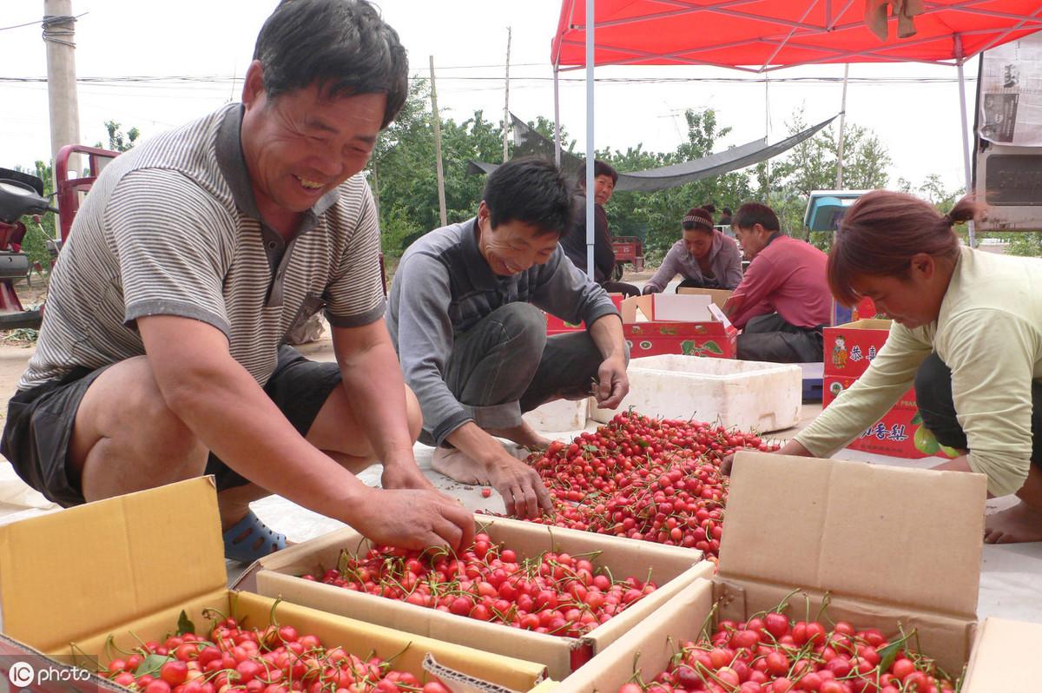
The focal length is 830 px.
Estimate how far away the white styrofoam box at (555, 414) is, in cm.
366.2
